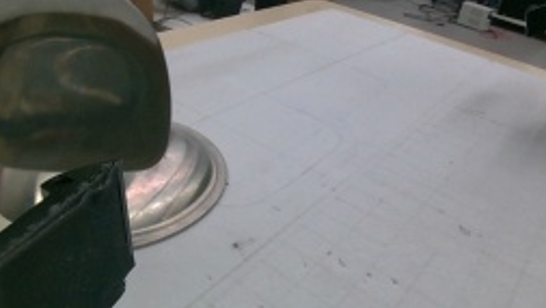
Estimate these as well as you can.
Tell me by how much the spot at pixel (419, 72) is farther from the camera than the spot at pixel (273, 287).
29.1cm
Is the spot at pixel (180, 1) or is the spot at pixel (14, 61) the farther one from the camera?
the spot at pixel (180, 1)
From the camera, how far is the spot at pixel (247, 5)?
264.5cm
